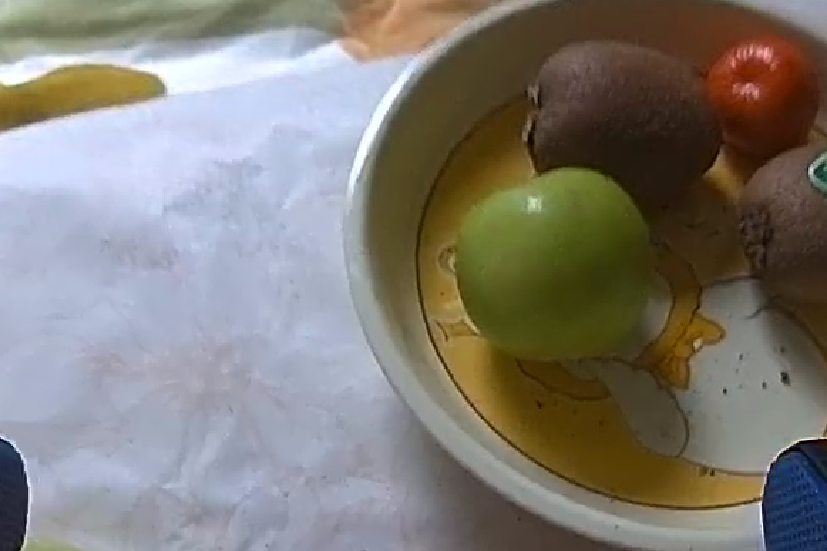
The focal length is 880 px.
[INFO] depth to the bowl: 22.6 cm
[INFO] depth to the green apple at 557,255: 21.6 cm
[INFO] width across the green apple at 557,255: 5.1 cm
